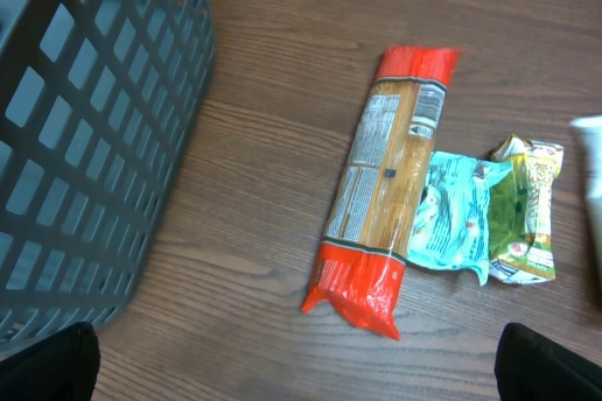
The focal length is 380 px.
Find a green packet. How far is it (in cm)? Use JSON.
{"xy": [520, 255], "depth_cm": 31.5}
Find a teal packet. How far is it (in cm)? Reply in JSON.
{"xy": [448, 243], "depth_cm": 33.8}
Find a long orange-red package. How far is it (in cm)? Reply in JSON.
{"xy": [361, 262], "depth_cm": 32.7}
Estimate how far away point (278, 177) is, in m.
0.40
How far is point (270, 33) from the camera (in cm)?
45.8
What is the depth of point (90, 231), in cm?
24.5
